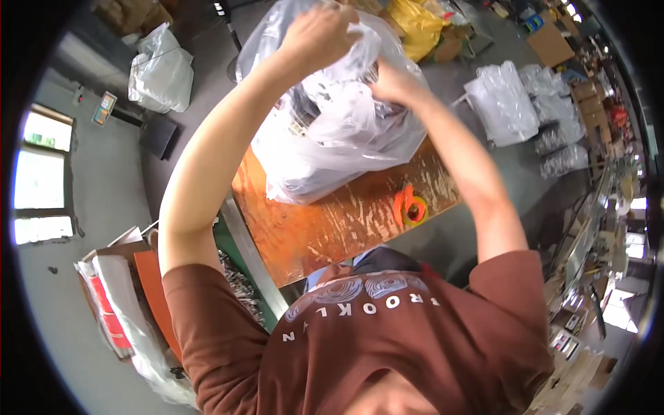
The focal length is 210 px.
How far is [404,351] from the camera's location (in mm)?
172

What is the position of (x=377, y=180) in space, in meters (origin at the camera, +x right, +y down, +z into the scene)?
(0.139, -0.105, 0.791)

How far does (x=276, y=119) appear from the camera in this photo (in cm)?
44.2

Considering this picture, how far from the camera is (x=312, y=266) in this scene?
77.7cm

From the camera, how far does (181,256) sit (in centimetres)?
15.1

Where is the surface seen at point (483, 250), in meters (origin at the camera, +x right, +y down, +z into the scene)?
(0.196, 0.058, 0.241)

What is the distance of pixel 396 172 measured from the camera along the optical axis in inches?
31.58

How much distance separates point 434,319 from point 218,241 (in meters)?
0.79

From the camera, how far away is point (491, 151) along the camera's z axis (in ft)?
5.44

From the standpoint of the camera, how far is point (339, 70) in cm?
33.5

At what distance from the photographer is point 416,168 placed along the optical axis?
0.81 meters

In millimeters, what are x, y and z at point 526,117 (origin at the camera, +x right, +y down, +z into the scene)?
(1318, -645, 956)

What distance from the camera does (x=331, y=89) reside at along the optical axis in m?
0.36

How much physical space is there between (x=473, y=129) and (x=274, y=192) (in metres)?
1.81
